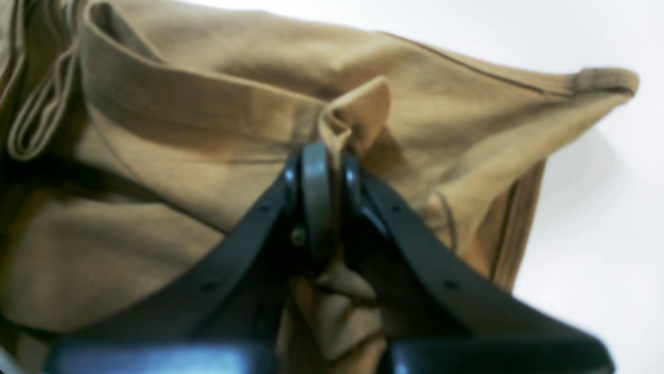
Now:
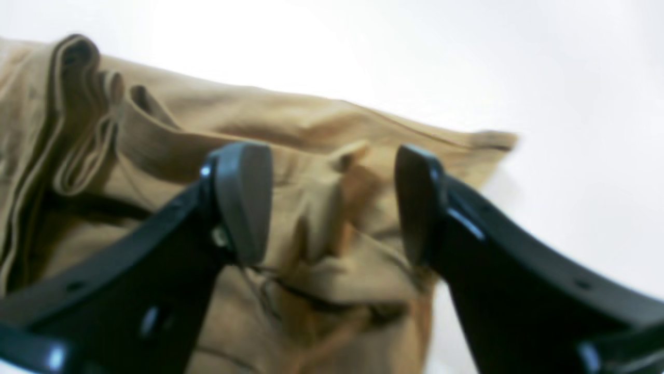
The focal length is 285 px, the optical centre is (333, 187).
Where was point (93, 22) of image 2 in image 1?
out of view
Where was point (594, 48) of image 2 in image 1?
out of view
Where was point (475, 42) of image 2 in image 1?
out of view
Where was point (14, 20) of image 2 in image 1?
out of view
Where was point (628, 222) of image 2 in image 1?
out of view
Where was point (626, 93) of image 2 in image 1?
out of view
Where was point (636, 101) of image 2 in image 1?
out of view
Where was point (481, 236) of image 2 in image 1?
on the gripper
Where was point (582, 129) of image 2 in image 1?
out of view
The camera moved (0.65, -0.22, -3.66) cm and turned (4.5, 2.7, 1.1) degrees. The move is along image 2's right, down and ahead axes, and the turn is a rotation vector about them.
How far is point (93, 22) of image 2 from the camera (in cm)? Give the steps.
Same point in image 1: out of view, so can't triangulate
Depth ≈ 16.5 cm
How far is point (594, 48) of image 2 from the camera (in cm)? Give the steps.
Same point in image 1: out of view, so can't triangulate
Depth ≈ 19.1 cm
